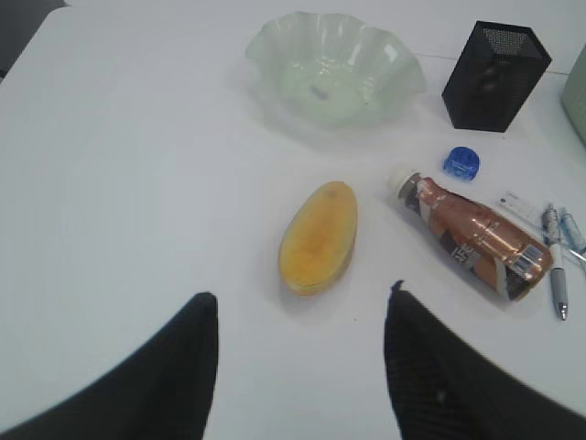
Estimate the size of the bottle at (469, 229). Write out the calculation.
Real span ≈ 15.8 cm
Edge pixels: (396, 174), (537, 282)
Span in the image = sqrt((537 - 396)^2 + (282 - 174)^2) = 178 px
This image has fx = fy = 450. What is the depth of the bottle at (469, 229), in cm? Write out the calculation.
Depth = focal length * real span / span in the image = 450 * 15.8 / 178 = 39.9 cm
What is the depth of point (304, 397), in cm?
34.4
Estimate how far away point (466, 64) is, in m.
0.556
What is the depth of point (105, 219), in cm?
41.9
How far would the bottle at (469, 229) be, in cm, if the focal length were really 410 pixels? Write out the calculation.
Depth = focal length * real span / span in the image = 410 * 15.8 / 178 = 36.4 cm
